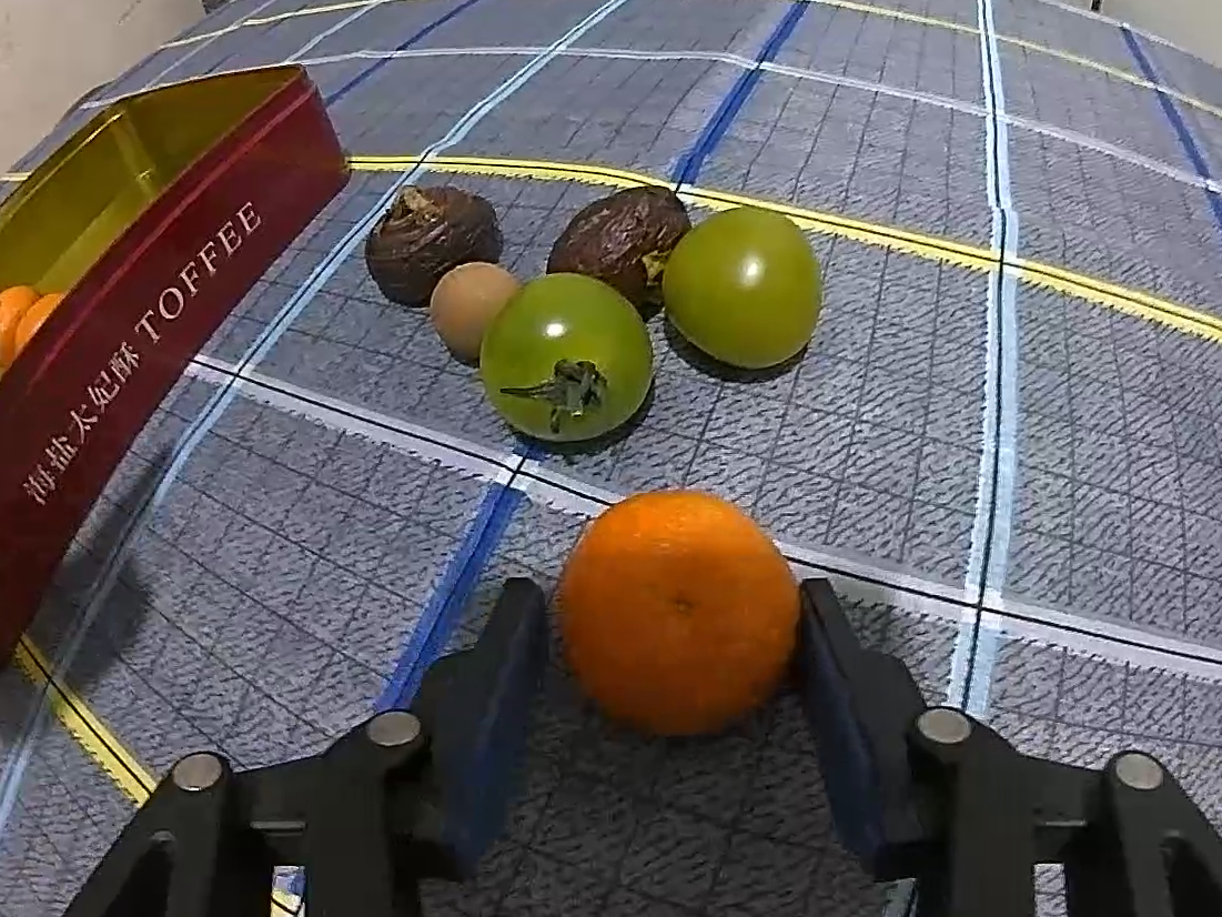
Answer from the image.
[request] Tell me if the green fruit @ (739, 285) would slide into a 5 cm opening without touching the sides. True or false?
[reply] true
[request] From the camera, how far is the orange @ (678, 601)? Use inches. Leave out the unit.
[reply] 3.8
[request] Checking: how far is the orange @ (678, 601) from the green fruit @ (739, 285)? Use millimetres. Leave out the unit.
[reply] 73
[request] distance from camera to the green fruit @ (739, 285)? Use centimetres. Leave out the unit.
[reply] 14.3
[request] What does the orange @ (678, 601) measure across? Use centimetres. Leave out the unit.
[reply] 3.7
